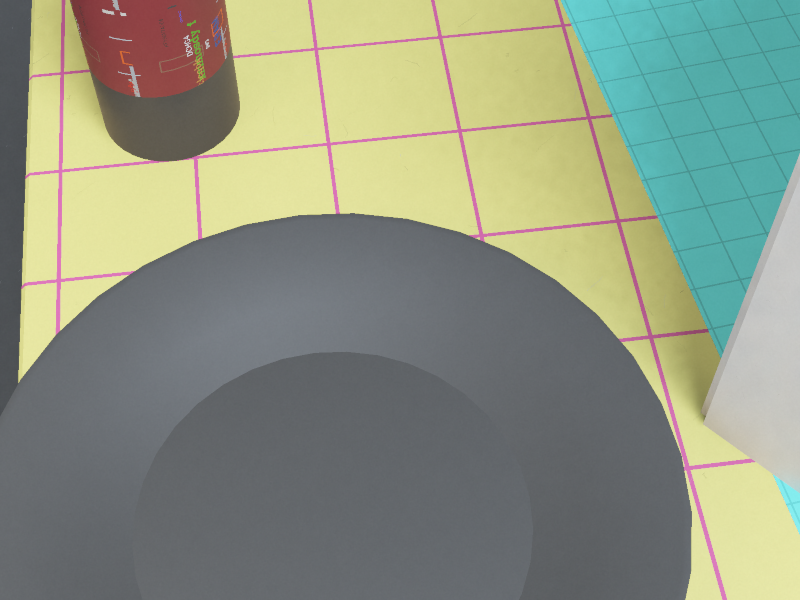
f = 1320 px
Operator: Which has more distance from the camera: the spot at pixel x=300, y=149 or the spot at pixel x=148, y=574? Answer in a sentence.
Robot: In terms of distance to the camera, between the spot at pixel x=148, y=574 and the spot at pixel x=300, y=149 the larger belongs to the spot at pixel x=300, y=149.
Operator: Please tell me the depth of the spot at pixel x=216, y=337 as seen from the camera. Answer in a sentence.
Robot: The camera is separated from the spot at pixel x=216, y=337 by 503 mm.
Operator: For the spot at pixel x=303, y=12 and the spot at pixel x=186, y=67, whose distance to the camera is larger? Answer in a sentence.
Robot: Comparing how far the spot at pixel x=303, y=12 and the spot at pixel x=186, y=67 are from the camera, the farther is the spot at pixel x=303, y=12.
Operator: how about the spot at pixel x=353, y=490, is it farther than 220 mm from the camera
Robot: Yep.
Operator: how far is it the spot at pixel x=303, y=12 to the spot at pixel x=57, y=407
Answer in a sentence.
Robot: The spot at pixel x=57, y=407 lies at a distance from the spot at pixel x=303, y=12 of about 235 mm.
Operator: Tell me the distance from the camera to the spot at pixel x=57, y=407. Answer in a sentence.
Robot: In this image, the depth of the spot at pixel x=57, y=407 is roughly 476 mm.
